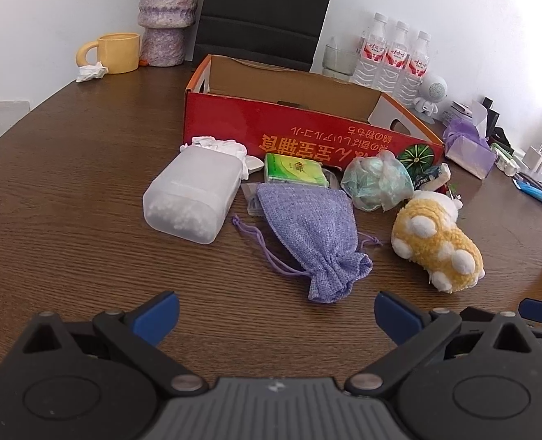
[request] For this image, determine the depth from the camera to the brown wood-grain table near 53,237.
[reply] 217 mm
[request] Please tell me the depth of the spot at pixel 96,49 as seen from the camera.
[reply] 498 mm
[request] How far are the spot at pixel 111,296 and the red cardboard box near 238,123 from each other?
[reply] 217 mm
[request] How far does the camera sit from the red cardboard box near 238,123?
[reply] 319 mm
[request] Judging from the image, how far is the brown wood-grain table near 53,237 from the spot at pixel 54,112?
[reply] 283 mm
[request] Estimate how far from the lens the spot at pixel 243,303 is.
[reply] 218 mm
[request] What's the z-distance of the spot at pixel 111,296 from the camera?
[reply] 195 mm
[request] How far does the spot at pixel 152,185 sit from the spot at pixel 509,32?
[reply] 1025 mm
